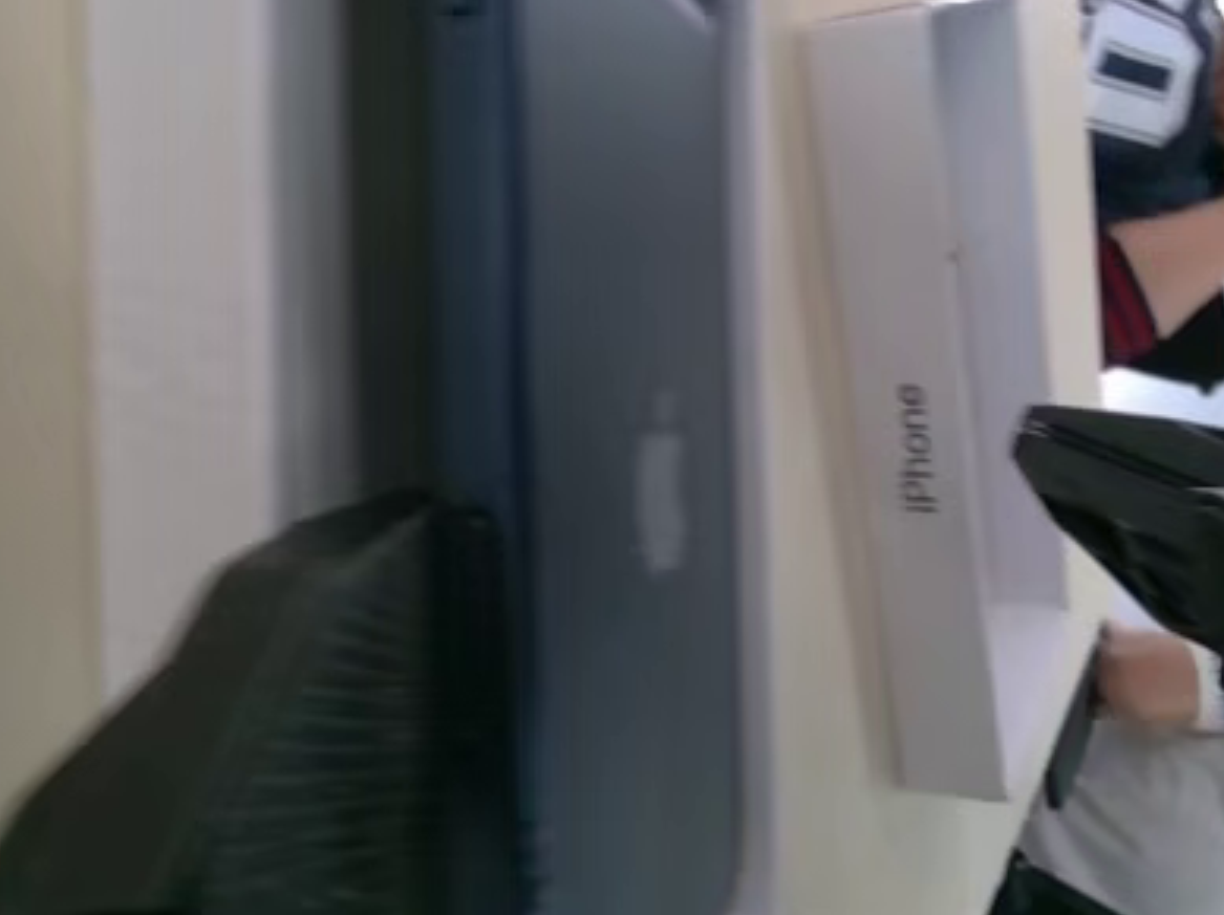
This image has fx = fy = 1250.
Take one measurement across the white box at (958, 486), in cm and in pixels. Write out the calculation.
Actual size ~ 18.9 cm
Edge pixels: (911, 6), (989, 798)
Size in the image = sqrt((989 - 911)**2 + (798 - 6)**2) = 796 px
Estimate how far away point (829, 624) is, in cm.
27.3
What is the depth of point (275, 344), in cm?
9.0
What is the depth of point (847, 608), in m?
0.28
